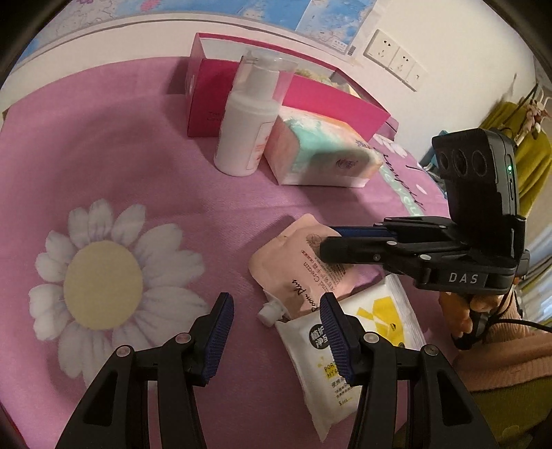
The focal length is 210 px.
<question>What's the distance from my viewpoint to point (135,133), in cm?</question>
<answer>17.3 cm</answer>
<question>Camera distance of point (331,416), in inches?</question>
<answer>3.8 in</answer>
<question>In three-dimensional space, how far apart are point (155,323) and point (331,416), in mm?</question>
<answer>121 mm</answer>
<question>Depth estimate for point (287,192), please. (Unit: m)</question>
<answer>0.198 m</answer>
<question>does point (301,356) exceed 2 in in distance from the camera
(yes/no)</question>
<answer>yes</answer>
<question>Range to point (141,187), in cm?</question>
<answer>14.4 cm</answer>
